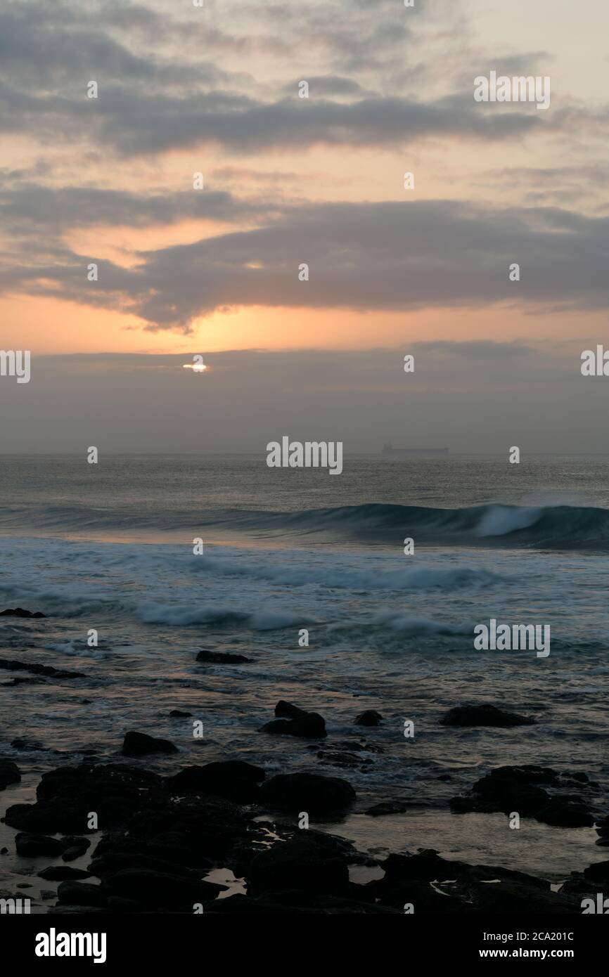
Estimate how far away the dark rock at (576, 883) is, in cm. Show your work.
Edges: (558, 891), (599, 891)
Physical size ≈ 38.8 cm
Size in the image = 599 - 558 = 41 px
Focal length ≈ 870 px
Depth = focal length × physical size / size in the image = 870 × 38.8 / 41 = 823.3 cm
